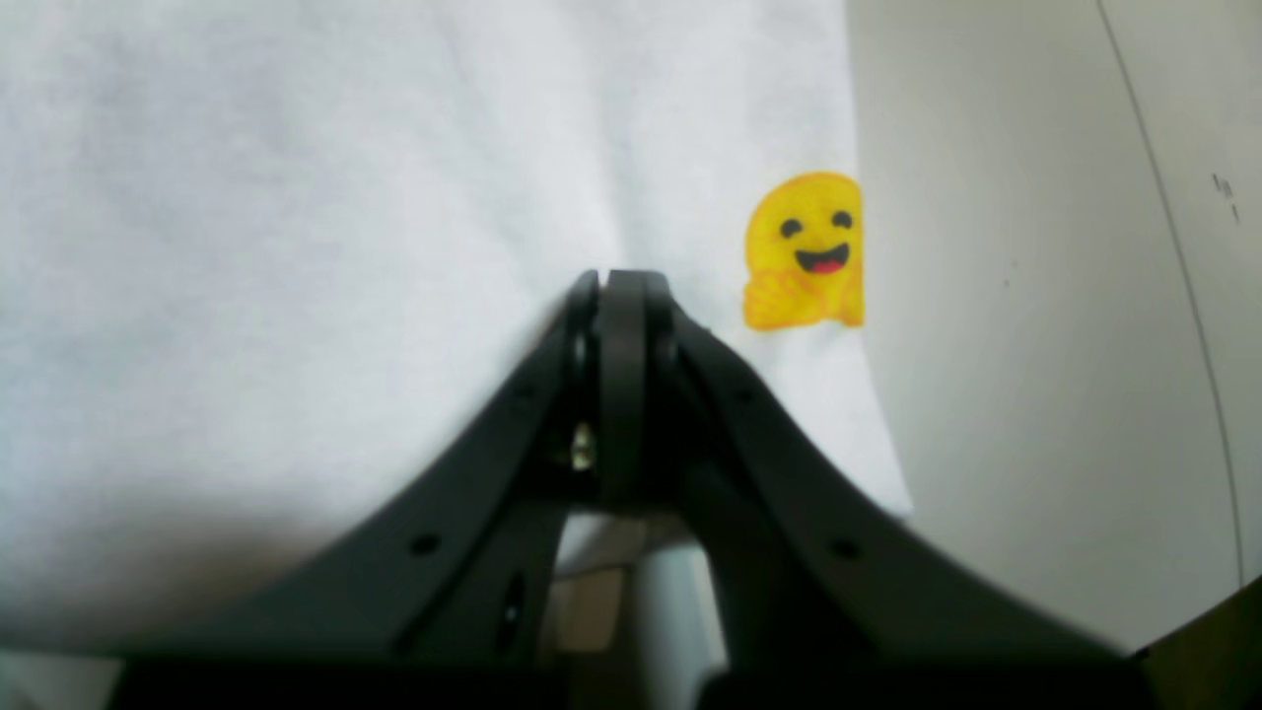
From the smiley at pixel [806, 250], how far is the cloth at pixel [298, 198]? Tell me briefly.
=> Approximately 117 millimeters.
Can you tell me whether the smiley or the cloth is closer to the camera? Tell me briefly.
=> The cloth is closest.
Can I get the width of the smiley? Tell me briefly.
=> Close to 31 millimeters.
